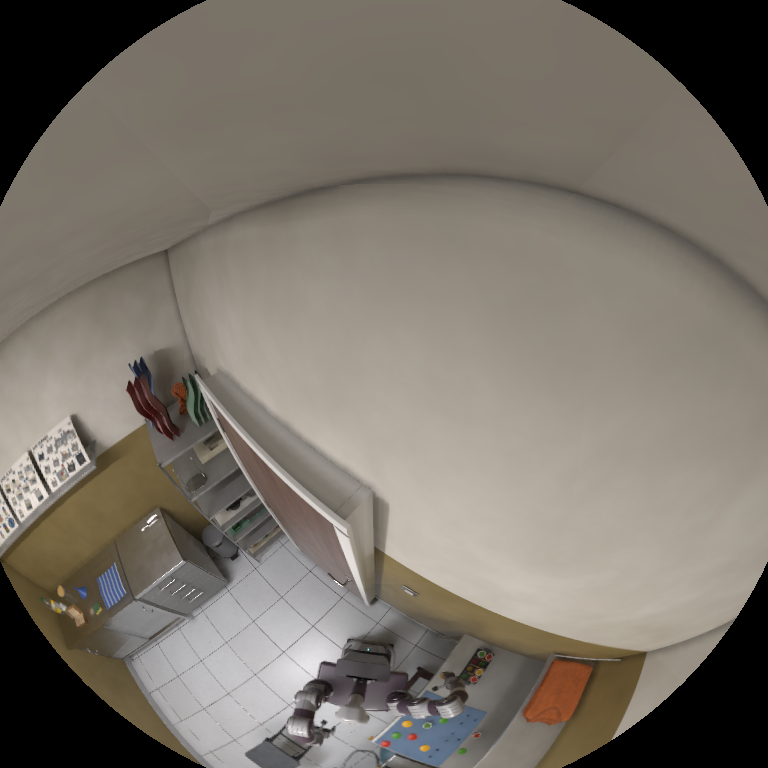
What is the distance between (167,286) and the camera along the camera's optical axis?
1.065 meters

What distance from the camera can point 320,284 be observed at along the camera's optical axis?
13.64 inches

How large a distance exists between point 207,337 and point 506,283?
1.130 m

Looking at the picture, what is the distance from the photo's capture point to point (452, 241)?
211 millimetres

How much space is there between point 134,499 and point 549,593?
2469 millimetres

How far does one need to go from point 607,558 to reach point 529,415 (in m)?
0.328

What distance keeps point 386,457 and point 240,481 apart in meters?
1.651

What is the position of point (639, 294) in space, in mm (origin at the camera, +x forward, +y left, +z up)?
(124, -210, 74)

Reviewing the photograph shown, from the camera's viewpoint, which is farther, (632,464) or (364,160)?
(632,464)

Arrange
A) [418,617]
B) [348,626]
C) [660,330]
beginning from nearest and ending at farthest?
[660,330], [418,617], [348,626]

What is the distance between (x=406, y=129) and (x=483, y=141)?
41 mm

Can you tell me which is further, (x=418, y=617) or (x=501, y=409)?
(x=418, y=617)

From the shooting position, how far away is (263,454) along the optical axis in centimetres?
58.4

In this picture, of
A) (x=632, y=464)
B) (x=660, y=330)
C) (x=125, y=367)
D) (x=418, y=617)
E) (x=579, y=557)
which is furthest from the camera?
(x=418, y=617)

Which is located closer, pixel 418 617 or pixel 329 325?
pixel 329 325

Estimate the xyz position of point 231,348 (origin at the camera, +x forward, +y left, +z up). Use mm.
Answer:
(732, 503, 117)

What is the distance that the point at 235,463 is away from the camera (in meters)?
1.421

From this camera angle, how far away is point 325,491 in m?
0.542

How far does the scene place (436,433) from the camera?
34.5cm

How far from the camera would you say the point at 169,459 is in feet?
3.206

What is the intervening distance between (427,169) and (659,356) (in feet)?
0.866

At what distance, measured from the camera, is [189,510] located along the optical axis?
1.625 metres

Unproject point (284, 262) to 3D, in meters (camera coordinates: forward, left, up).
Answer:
(0.373, 0.167, 0.204)
